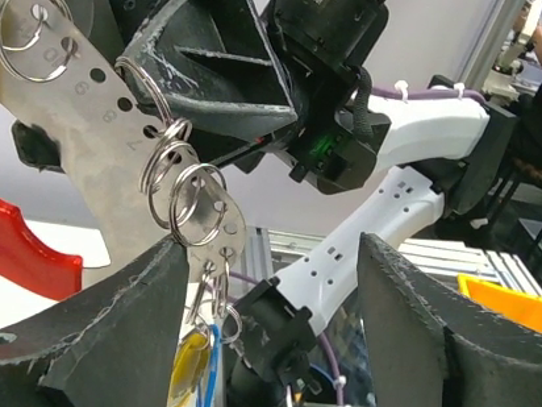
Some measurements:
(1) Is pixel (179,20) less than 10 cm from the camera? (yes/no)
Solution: No
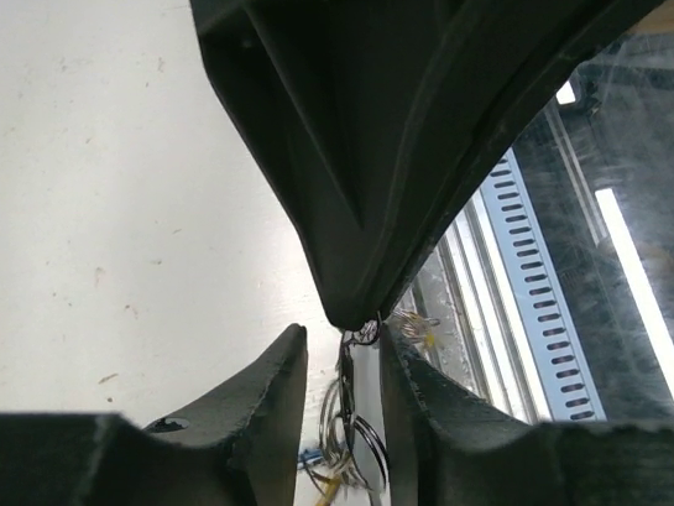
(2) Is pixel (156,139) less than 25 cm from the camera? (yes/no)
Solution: No
